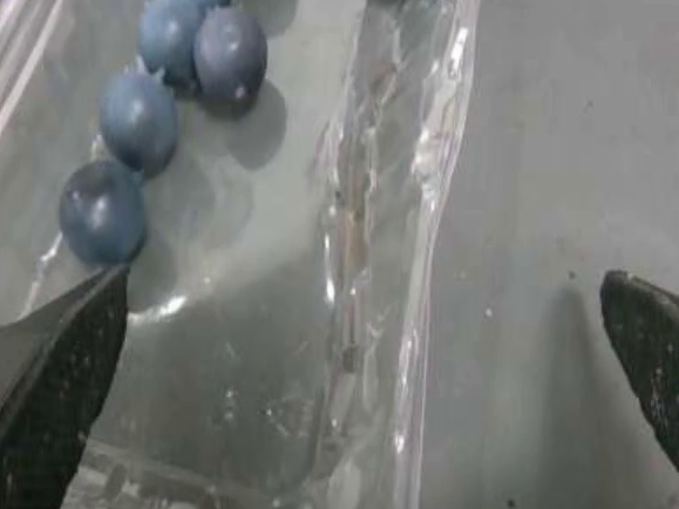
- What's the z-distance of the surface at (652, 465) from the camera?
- I'd estimate 11 cm.
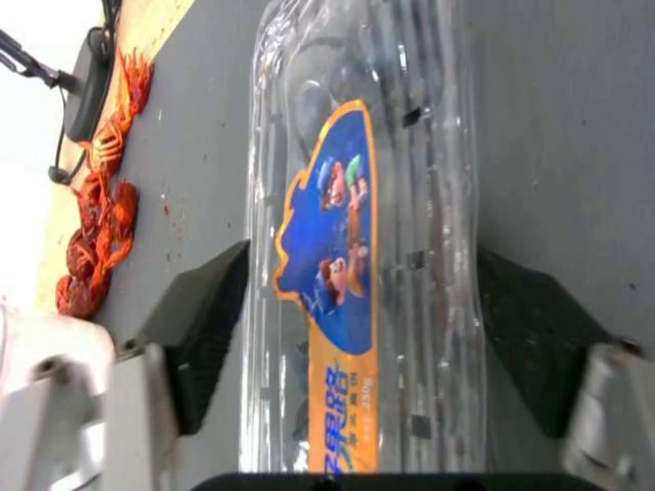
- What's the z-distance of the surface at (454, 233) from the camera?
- I'd estimate 13 cm.
